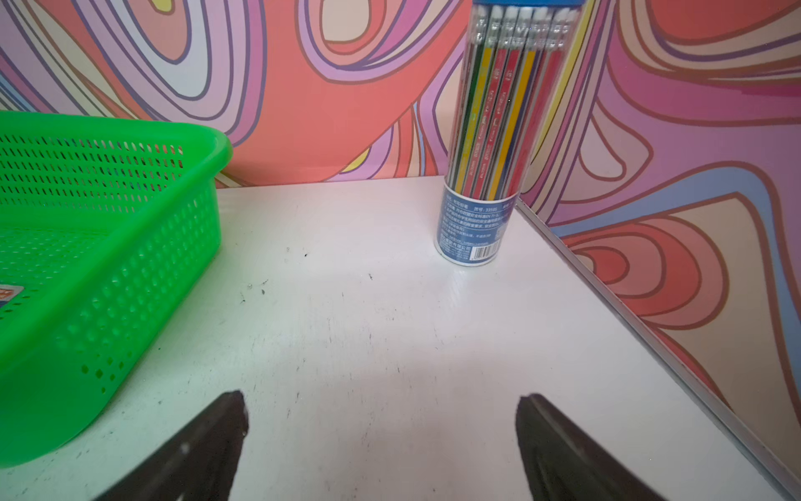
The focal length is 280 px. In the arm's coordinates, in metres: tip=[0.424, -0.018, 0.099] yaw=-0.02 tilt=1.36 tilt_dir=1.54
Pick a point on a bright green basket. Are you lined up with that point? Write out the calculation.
Bright green basket: at (109, 218)
Where the gripper would land if lowered straight down: (380, 492)
Offset right in the image ≈ -0.298 m
Offset up in the image ≈ 0.211 m
Image right, in the arm's axes = (cos(yaw), sin(yaw)) = (cos(-0.02), sin(-0.02)) = (1.000, -0.020)
Image up, in the arm's axes = (-sin(yaw), cos(yaw)) = (0.020, 1.000)
Move = offset right * image right + offset up * image up = -0.298 * (1.000, -0.020) + 0.211 * (0.020, 1.000) = (-0.294, 0.217) m
New position = tip + move = (0.424, -0.018) + (-0.294, 0.217) = (0.130, 0.199) m
Length of the move = sqrt((-0.294)^2 + 0.217^2) = 0.365 m
Lined up (within 0.02 m)? 0.365 >= 0.02, so no
